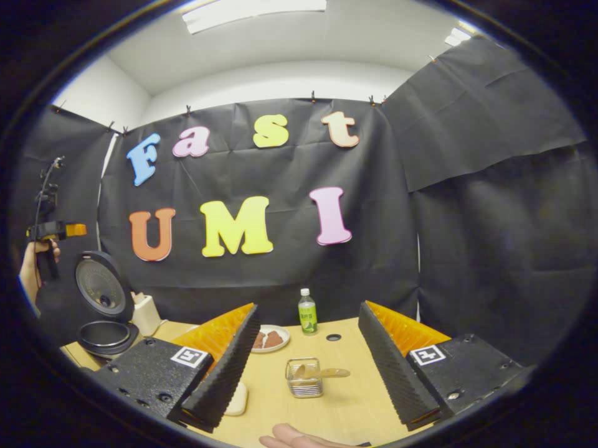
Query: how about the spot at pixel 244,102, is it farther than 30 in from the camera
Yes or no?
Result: Yes.
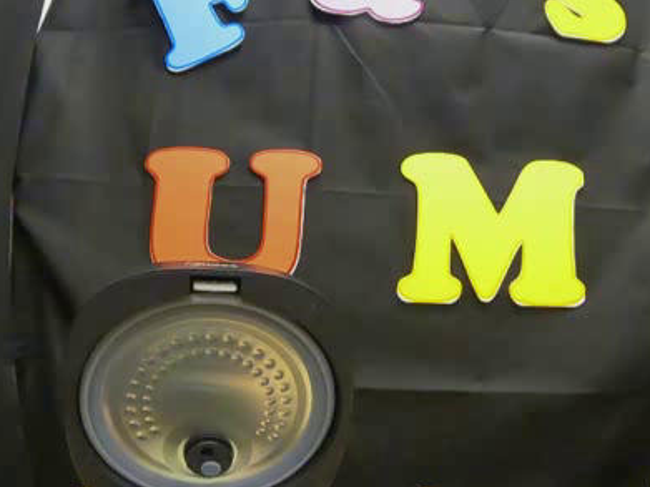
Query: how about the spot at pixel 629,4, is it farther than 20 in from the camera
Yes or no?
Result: Yes.
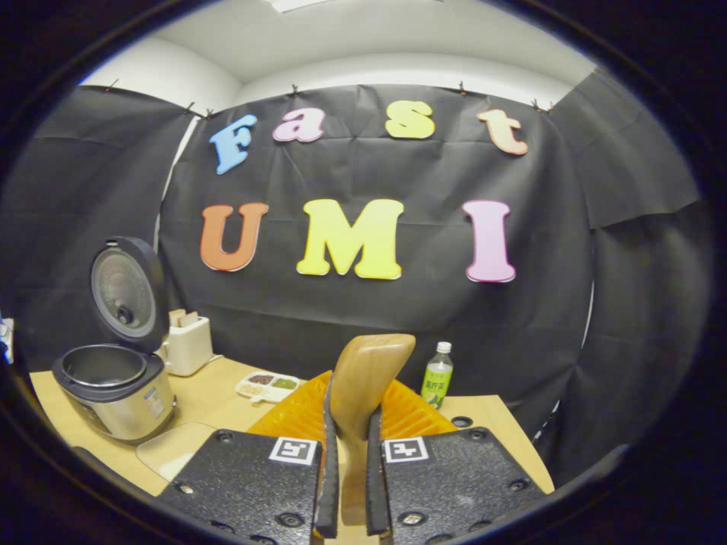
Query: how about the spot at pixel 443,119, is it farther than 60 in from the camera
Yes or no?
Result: No.
